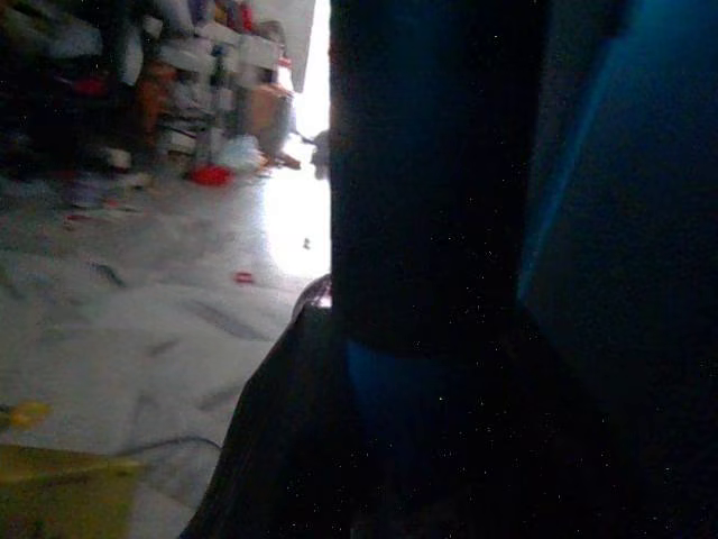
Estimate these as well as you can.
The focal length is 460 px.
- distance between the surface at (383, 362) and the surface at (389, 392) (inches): 0.2
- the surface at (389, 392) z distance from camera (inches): 2.4
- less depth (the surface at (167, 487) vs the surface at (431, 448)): surface at (431, 448)
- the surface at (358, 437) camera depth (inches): 2.5
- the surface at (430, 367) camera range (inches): 2.4
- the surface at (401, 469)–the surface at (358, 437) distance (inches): 0.3
